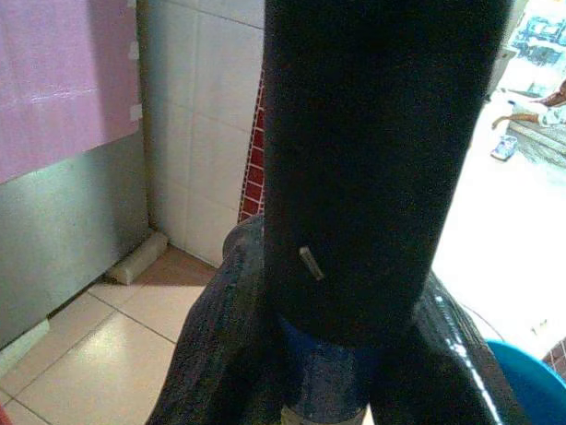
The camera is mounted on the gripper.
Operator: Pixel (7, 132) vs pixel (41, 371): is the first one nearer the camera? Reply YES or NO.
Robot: YES
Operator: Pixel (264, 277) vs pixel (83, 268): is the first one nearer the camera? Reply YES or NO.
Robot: YES
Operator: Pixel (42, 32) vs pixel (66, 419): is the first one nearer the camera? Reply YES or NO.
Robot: YES
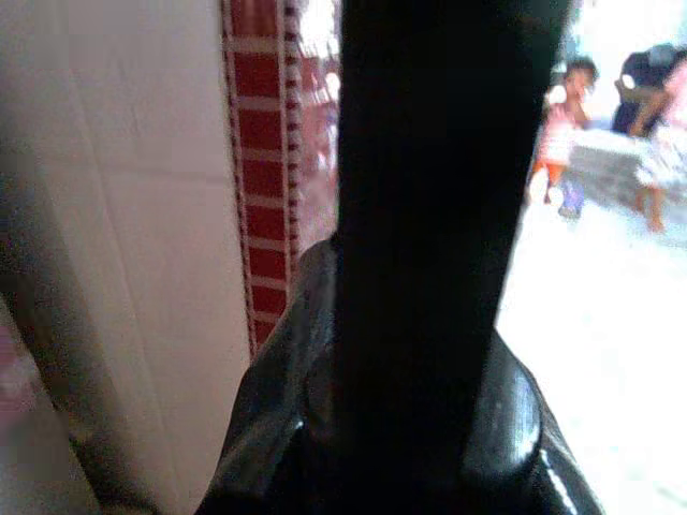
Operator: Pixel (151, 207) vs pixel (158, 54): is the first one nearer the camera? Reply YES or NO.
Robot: NO
